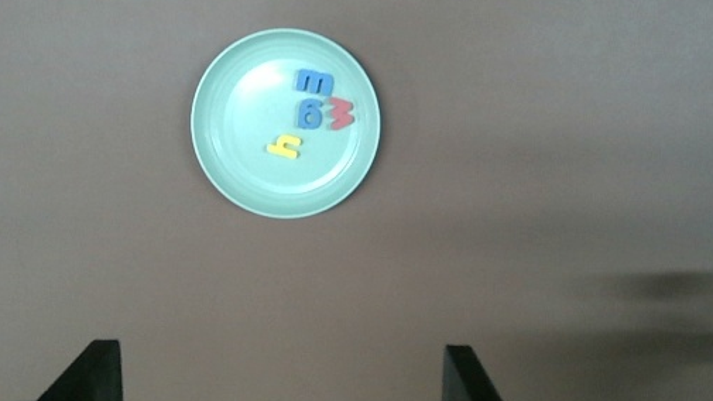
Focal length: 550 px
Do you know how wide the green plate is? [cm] That'd be about 19.9 cm.
